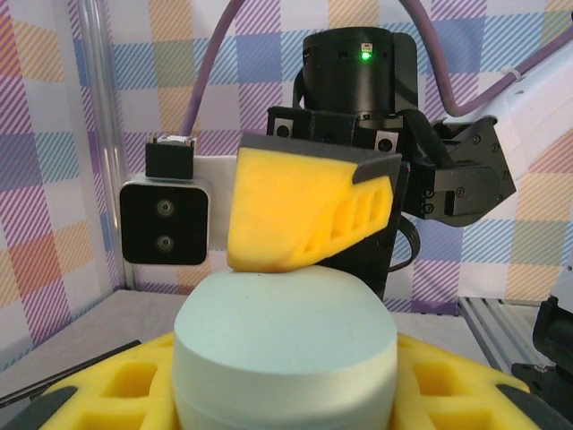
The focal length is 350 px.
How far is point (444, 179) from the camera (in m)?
0.21
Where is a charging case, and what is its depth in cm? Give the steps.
Pixel: (293, 351)
Opposite edges: (174, 348), (396, 348)
Size in the image = 396 - 174 = 222 px
Actual size ≈ 3.7 cm
Distance = focal length × actual size / size in the image = 350 × 3.7 / 222 = 5.8 cm
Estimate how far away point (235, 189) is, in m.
0.09
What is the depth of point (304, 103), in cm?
22.7
